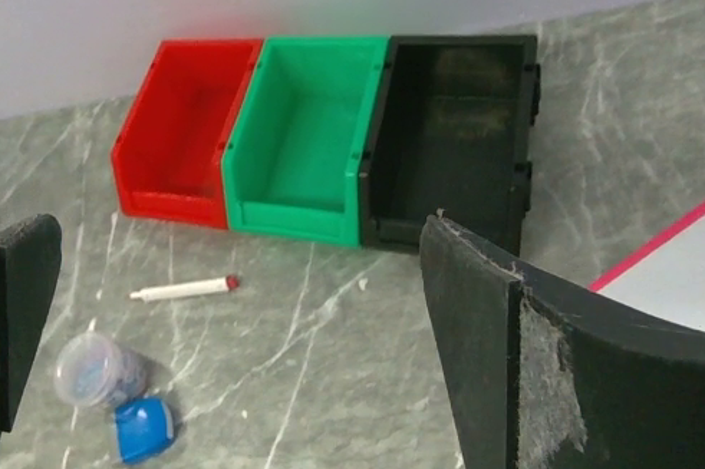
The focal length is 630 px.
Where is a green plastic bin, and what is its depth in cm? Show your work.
Pixel: (290, 161)
Endpoints: (285, 234), (315, 37)
Size in pixels = sqrt((315 - 285)^2 + (234 - 37)^2) = 199 px
Physical size ≈ 18.2 cm
Depth = focal length * physical size / size in pixels = 630 * 18.2 / 199 = 57.6 cm
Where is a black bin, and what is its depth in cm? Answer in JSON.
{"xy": [455, 108], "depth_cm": 57.6}
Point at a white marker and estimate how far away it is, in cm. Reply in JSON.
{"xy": [218, 284], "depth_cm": 55.6}
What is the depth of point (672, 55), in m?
0.530
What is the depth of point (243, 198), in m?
0.554
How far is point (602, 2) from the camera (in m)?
0.573
